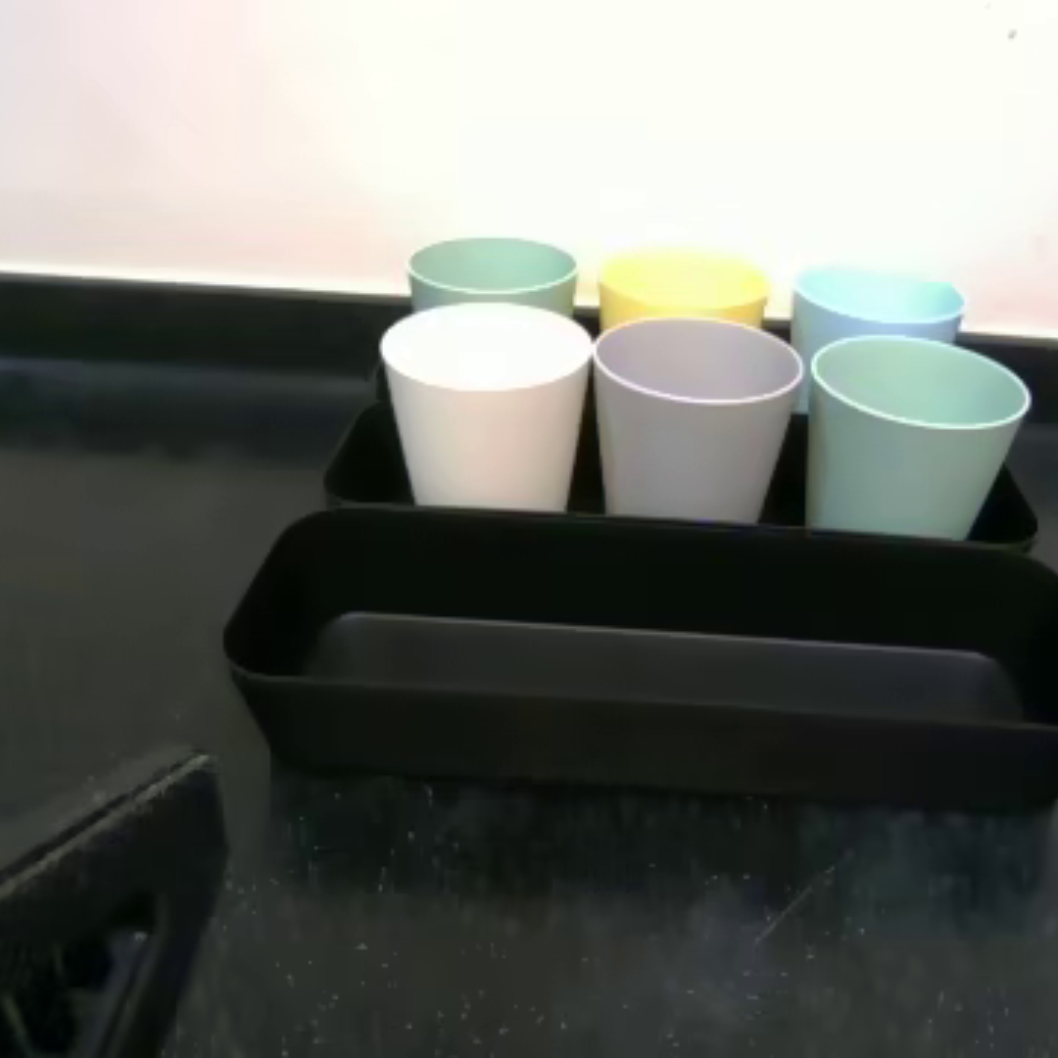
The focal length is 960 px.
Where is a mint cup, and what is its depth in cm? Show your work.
Location: (891, 430)
Opposite edges: (813, 428), (1009, 445)
Size in the image = √((1009 − 813)² + (445 − 428)²) = 197 px
Actual size ≈ 6.5 cm
Depth = focal length × actual size / size in the image = 960 × 6.5 / 197 = 31.7 cm
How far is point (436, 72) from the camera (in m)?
0.43
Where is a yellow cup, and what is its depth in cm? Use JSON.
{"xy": [656, 280], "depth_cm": 42.4}
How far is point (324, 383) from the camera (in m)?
0.50
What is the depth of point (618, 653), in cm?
33.6
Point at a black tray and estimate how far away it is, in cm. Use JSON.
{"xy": [677, 718], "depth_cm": 26.5}
